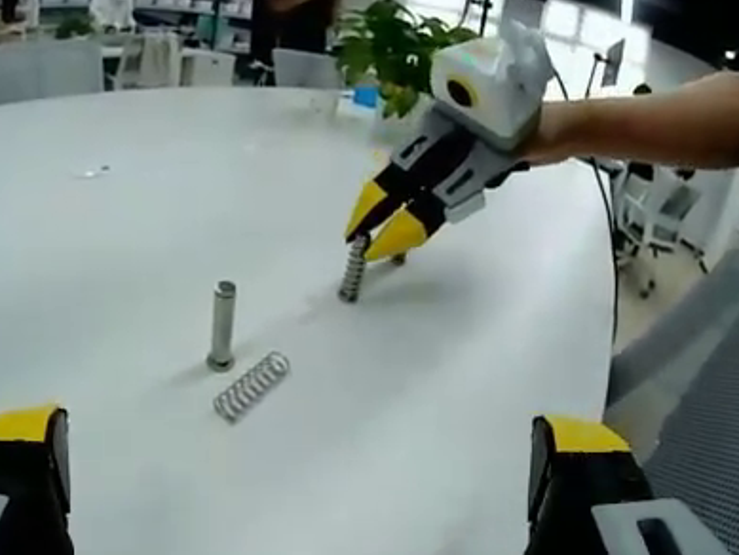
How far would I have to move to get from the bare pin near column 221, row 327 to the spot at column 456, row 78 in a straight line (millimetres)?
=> 215 mm
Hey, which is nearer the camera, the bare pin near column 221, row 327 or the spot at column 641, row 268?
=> the bare pin near column 221, row 327
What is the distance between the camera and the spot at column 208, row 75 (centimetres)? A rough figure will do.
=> 263 cm
